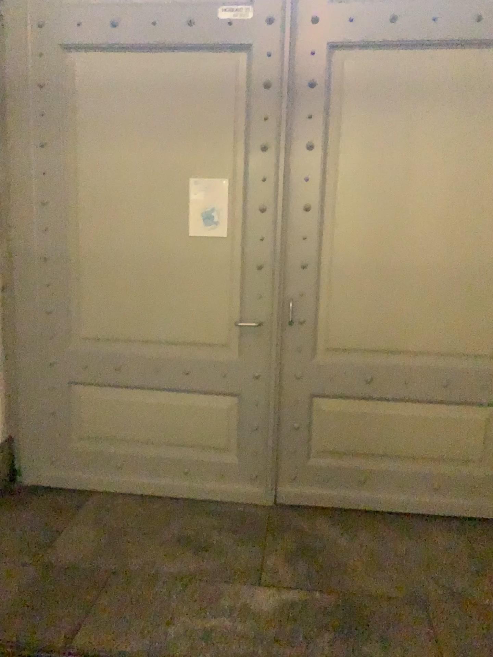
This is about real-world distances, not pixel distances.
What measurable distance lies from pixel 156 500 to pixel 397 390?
1.51 m

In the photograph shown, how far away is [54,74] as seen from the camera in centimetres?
293

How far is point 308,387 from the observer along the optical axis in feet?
10.0

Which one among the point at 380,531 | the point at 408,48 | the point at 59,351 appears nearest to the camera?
the point at 408,48

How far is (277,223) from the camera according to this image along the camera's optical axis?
2.91m

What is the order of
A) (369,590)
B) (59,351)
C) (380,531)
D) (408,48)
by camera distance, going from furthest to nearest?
(59,351) > (380,531) > (408,48) > (369,590)

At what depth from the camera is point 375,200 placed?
113 inches

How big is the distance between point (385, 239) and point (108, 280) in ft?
5.01

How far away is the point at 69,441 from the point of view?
324 centimetres

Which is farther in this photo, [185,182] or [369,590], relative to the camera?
[185,182]

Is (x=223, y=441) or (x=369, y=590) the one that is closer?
(x=369, y=590)

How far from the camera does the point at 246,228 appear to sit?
292cm

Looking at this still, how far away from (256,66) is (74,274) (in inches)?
58.2

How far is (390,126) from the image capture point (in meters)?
2.81

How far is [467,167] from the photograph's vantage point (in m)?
2.80

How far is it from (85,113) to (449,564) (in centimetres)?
295

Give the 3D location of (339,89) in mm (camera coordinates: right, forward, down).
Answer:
(475, 2801, -1178)

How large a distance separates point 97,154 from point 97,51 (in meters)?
0.52

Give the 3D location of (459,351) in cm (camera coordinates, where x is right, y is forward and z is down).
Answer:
(114, 294, 16)

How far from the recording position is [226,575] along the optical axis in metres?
2.52

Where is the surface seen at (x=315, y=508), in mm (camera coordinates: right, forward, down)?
(397, 3111, 1056)

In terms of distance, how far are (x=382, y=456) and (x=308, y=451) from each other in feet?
1.36
